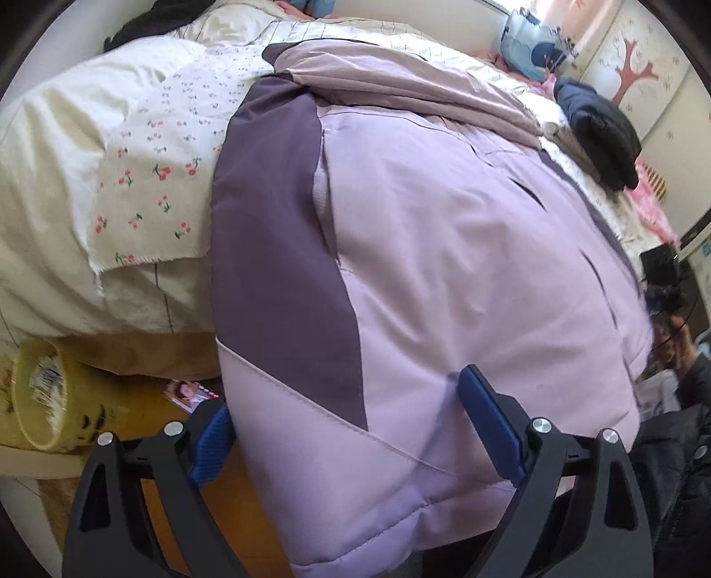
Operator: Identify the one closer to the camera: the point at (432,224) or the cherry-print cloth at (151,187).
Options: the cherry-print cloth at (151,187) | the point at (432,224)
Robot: the point at (432,224)
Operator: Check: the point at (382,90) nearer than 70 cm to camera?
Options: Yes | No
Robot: Yes
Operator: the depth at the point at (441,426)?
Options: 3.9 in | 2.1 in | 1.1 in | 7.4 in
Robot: 3.9 in
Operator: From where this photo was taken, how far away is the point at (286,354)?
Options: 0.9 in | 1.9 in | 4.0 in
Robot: 4.0 in
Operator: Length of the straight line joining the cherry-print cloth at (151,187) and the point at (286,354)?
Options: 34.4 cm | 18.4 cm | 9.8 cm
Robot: 18.4 cm
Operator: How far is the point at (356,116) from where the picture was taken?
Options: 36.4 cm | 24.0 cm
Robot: 24.0 cm
